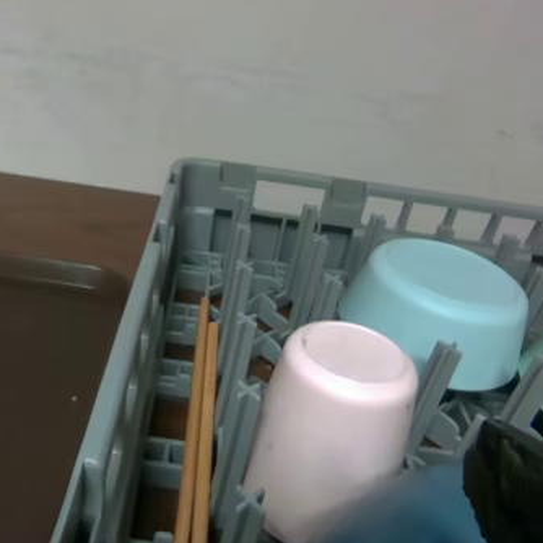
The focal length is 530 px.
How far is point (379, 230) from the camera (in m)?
0.448
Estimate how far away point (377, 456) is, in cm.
21.1
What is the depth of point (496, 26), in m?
0.512
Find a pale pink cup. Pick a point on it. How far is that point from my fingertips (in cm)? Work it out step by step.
Where the fingertips would meet: pixel (198, 469), depth ≈ 9.5 cm
Pale pink cup: pixel (343, 382), depth ≈ 20.7 cm
Ahead = object depth - fingertip depth = 20.7 - 9.5 = 11.2 cm
Right of the fingertips ≈ 5.7 cm
Down from the fingertips ≈ 0.7 cm
Total distance = √(ahead² + right² + down²) = √(11.2² + 5.7² + 0.7²) = 12.6 cm
